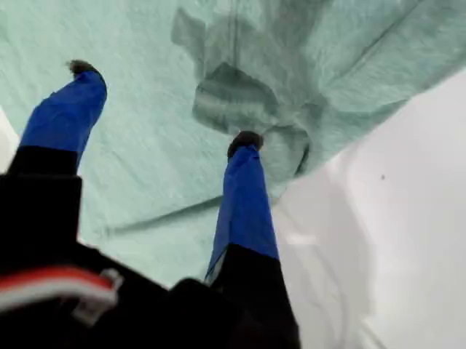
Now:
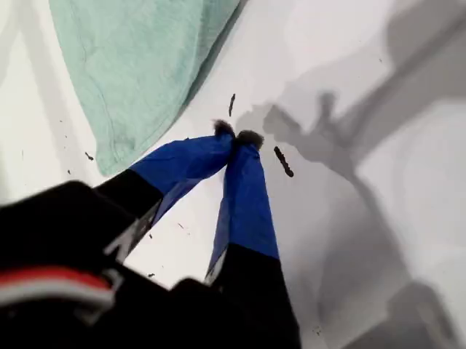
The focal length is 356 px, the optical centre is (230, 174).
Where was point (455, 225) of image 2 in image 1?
[383, 323]
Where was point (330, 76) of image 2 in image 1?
[311, 250]
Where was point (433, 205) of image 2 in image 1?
[372, 314]
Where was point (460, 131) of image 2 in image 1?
[380, 283]
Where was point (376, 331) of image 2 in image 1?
out of view
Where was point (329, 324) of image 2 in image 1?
out of view
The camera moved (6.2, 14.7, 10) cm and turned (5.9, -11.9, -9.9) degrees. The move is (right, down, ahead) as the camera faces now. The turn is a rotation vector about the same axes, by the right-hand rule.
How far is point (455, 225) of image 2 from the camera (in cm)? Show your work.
Same point in image 1: (383, 323)
Lens distortion: small
With the camera's turn undone = (383, 323) rotated by (-5.9, 11.9, 9.9) degrees = (455, 426)
Shift in y = 426 - 225 = 201 px
Pixels from centre = 426 - 174 = 252 px
Depth = (focal length * move down - pixels from centre * move ahead) / shift = (356 * 14.7 - 252 * 10) / 201 = (5233.2 - 2520) / 201 = 2713.2 / 201 = 13.5 cm
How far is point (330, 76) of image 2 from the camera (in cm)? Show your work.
Same point in image 1: (311, 250)
Lens distortion: small
With the camera's turn undone = (311, 250) rotated by (-5.9, 11.9, 9.9) degrees = (378, 317)
Shift in y = 317 - 76 = 241 px
Pixels from centre = 317 - 174 = 143 px
Depth = (focal length * move down - pixels from centre * move ahead) / shift = (356 * 14.7 - 143 * 10) / 241 = (5233.2 - 1430) / 241 = 3803.2 / 241 = 15.8 cm
